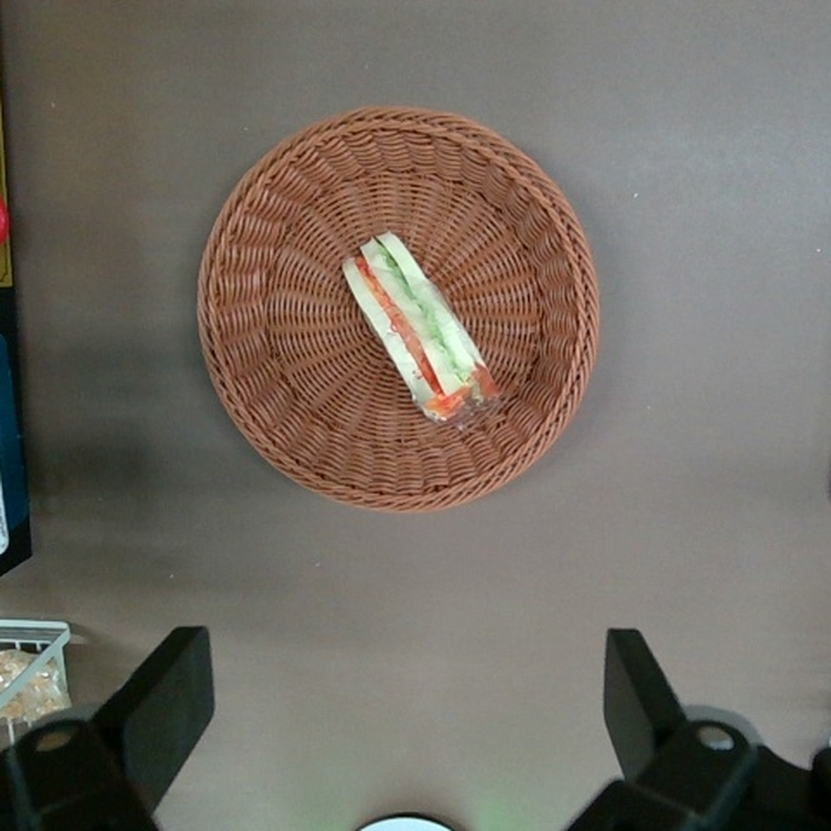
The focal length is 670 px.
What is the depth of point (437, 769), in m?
0.663
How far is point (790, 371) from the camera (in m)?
0.549
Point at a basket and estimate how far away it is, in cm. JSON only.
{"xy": [303, 373], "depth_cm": 54.5}
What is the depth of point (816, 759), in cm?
10.0
